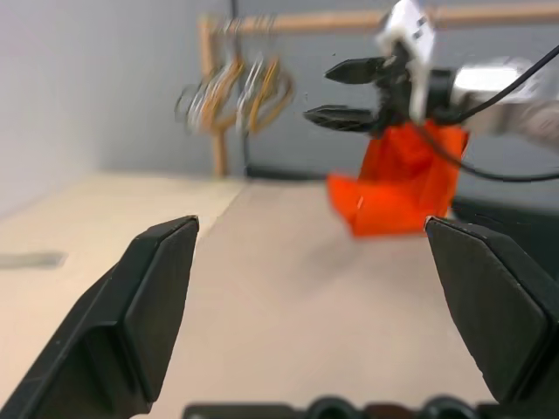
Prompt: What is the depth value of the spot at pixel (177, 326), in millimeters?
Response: about 84 mm

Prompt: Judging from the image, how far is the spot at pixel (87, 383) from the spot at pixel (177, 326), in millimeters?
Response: about 27 mm

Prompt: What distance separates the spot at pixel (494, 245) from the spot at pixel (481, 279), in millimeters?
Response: about 8 mm

